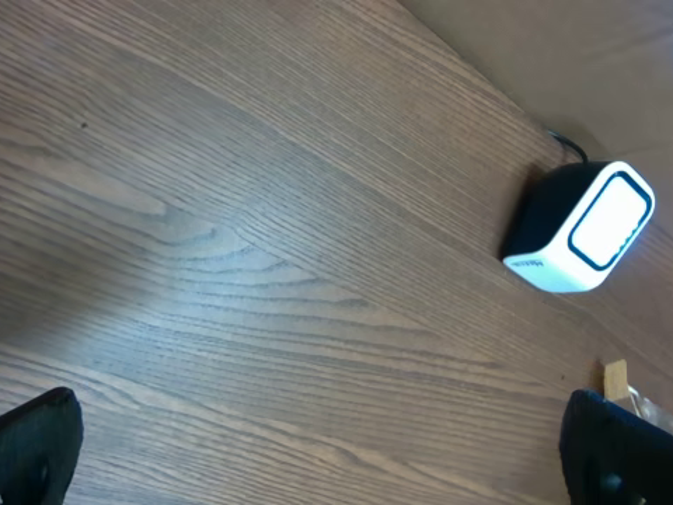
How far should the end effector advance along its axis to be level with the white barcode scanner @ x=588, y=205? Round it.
roughly 32 centimeters
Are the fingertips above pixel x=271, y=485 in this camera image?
yes
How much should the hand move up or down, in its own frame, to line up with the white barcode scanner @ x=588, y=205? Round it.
7 centimeters down
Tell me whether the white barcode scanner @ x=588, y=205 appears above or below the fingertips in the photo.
above
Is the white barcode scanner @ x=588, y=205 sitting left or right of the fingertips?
right
